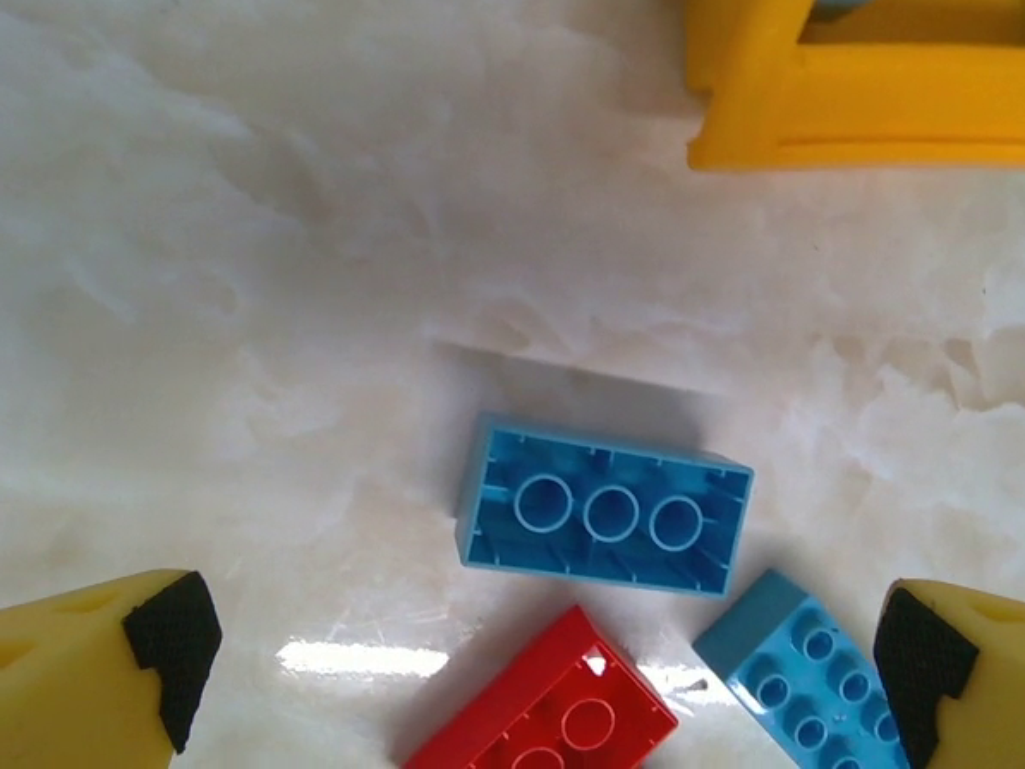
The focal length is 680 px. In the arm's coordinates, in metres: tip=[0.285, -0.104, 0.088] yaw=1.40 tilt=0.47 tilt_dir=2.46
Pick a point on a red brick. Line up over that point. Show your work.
Red brick: pixel (541, 721)
Where the gripper would land: (479, 503)
Offset right in the image ≈ 0.015 m
Offset up in the image ≈ -0.054 m
Image right, in the arm's axes = (cos(yaw), sin(yaw)) = (cos(1.40), sin(1.40)) = (0.170, 0.985)
Image up, in the arm's axes = (-sin(yaw), cos(yaw)) = (-0.985, 0.170)
Move = offset right × image right + offset up × image up = 0.015 × (0.170, 0.985) + (-0.054) × (-0.985, 0.170) = (0.056, 0.006) m
New position = tip + move = (0.285, -0.104) + (0.056, 0.006) = (0.341, -0.098) m
Length of the move = √(0.056² + 0.006²) = 0.056 m
Lined up before moving (within 0.02 m)? 0.056 ≥ 0.02, so no
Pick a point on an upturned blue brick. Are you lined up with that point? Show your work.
Upturned blue brick: pixel (605, 507)
Where the gripper would land: (479, 503)
Offset right in the image ≈ 0.029 m
Offset up in the image ≈ -0.002 m
Image right, in the arm's axes = (cos(yaw), sin(yaw)) = (cos(1.40), sin(1.40)) = (0.170, 0.985)
Image up, in the arm's axes = (-sin(yaw), cos(yaw)) = (-0.985, 0.170)
Move = offset right × image right + offset up × image up = 0.029 × (0.170, 0.985) + (-0.002) × (-0.985, 0.170) = (0.007, 0.028) m
New position = tip + move = (0.285, -0.104) + (0.007, 0.028) = (0.292, -0.076) m
Length of the move = √(0.007² + 0.028²) = 0.029 m
Lined up (within 0.02 m)? 0.029 ≥ 0.02, so no
